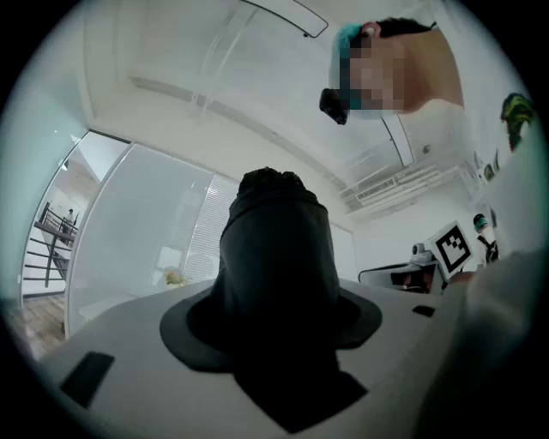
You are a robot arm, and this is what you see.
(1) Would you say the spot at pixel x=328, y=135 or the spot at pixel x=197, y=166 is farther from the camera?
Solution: spot at pixel x=328, y=135
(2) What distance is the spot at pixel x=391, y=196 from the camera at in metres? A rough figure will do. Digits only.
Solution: 2.2
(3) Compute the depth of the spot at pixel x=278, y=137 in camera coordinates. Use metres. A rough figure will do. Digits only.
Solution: 2.1
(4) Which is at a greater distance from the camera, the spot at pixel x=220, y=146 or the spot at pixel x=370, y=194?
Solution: spot at pixel x=370, y=194
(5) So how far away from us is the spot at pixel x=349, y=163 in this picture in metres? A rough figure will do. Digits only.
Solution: 2.2
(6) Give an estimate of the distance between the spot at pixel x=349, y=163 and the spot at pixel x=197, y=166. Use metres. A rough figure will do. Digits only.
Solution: 2.5
